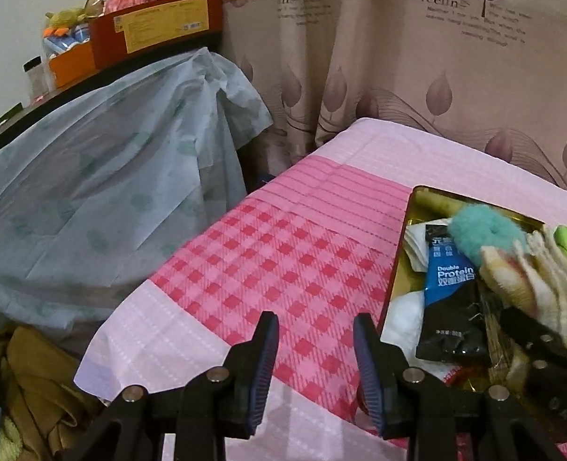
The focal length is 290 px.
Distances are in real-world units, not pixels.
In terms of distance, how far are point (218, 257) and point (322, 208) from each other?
13.1cm

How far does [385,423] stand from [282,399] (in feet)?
0.466

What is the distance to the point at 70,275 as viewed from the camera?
0.520 metres

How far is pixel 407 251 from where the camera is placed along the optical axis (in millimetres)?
257

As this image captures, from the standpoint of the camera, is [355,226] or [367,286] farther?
[355,226]

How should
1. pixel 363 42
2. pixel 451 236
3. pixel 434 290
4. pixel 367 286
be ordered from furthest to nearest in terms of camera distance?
pixel 363 42 > pixel 367 286 > pixel 451 236 > pixel 434 290

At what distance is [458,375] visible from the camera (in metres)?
0.133

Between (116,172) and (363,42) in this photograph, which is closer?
(363,42)

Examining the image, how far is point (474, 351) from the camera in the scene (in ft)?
0.430

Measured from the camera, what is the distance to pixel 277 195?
35.6cm

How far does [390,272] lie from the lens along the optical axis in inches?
10.14

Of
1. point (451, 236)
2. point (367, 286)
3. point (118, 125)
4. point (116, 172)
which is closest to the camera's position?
point (451, 236)

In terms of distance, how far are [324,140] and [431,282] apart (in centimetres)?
42.6

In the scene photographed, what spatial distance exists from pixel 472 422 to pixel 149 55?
0.750 meters

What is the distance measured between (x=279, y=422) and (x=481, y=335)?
0.146 metres

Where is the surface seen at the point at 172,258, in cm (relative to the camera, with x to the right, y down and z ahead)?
(-11.9, 2.9, 29.2)

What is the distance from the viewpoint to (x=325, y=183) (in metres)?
0.368

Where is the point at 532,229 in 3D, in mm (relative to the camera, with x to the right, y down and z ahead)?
(269, -4, 228)

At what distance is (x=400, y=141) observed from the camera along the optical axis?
1.496 feet

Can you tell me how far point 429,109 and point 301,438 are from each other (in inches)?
21.91

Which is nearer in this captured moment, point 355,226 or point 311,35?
point 355,226

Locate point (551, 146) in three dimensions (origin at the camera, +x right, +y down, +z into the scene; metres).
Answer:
(0.466, -0.159, 0.327)

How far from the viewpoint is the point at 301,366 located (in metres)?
0.199
